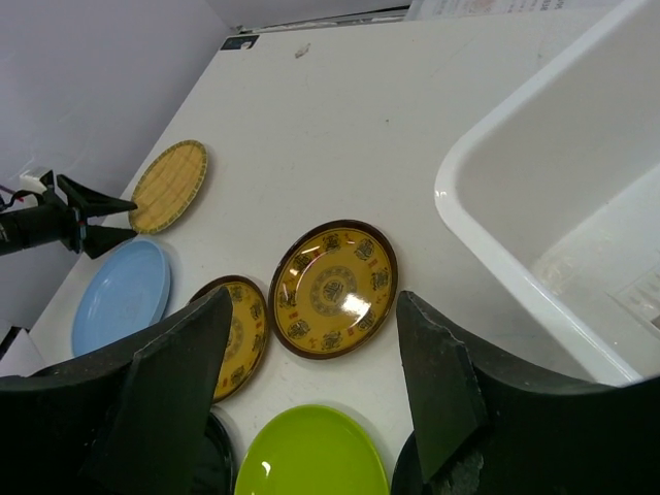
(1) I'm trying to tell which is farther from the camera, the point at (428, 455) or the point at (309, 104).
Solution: When the point at (428, 455) and the point at (309, 104) are compared by camera distance, the farther is the point at (309, 104).
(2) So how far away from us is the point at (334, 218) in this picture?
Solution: The z-distance from the camera to the point at (334, 218) is 470mm.
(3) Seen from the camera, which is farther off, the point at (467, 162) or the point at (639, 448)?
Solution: Of the point at (467, 162) and the point at (639, 448), the more remote from the camera is the point at (467, 162).
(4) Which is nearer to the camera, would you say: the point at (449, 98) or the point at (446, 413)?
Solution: Of the point at (449, 98) and the point at (446, 413), the camera is closer to the point at (446, 413).
